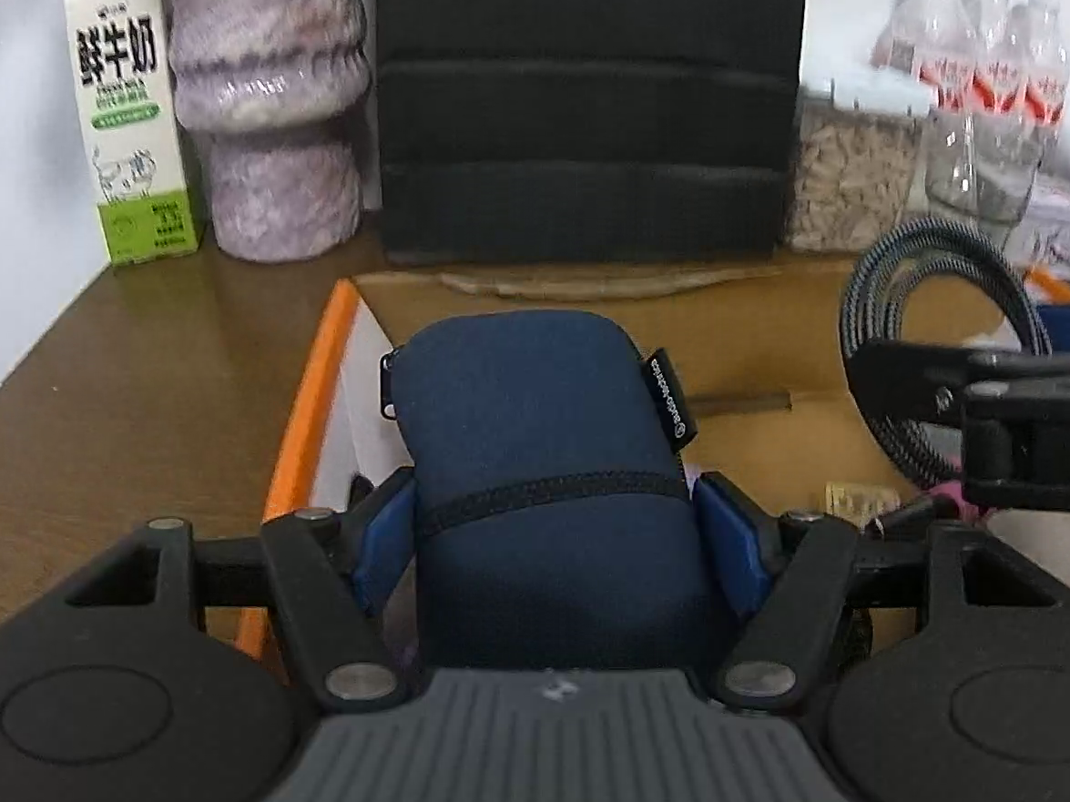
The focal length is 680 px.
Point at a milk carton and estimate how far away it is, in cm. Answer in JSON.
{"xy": [115, 7], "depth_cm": 34.0}
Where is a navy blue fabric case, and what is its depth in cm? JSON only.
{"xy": [560, 550], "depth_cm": 12.1}
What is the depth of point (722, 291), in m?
0.274
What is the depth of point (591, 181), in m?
0.409
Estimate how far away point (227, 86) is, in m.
0.350
